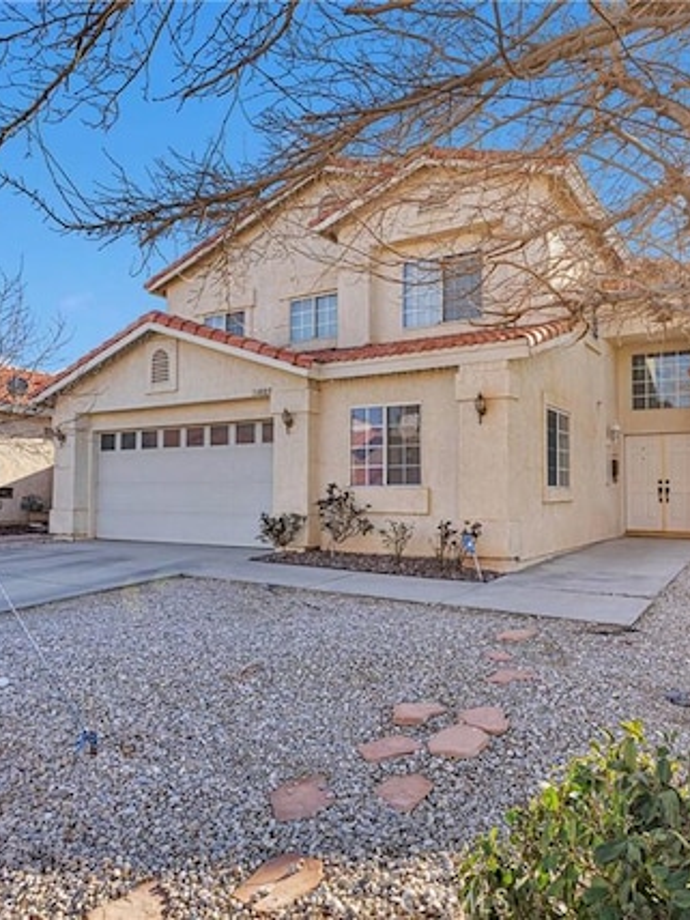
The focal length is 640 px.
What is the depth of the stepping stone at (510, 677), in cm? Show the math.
Opposite edges: (487, 680), (532, 674)
Real span ≈ 37.2 cm
Apparent span = √((532 - 487)² + (680 - 674)²) = 45 px
Distance from the camera = focal length · real span / apparent span = 640 · 37.2 / 45 = 529.1 cm
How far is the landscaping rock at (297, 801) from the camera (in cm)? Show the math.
Opposite edges: (270, 804), (331, 792)
Real span ≈ 33.6 cm
Apparent span = √((331 - 270)² + (804 - 792)²) = 62 px
Distance from the camera = focal length · real span / apparent span = 640 · 33.6 / 62 = 346.8 cm
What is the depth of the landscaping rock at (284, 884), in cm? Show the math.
Opposite edges: (238, 902), (321, 860)
Real span ≈ 39.9 cm
Apparent span = √((321 - 238)² + (902 - 860)²) = 93 px
Distance from the camera = focal length · real span / apparent span = 640 · 39.9 / 93 = 274.6 cm
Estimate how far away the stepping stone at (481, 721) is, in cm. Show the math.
Opposite edges: (459, 712), (507, 730)
Real span ≈ 35.0 cm
Apparent span = √((507 - 459)² + (730 - 712)²) = 51 px
Distance from the camera = focal length · real span / apparent span = 640 · 35.0 / 51 = 439.2 cm
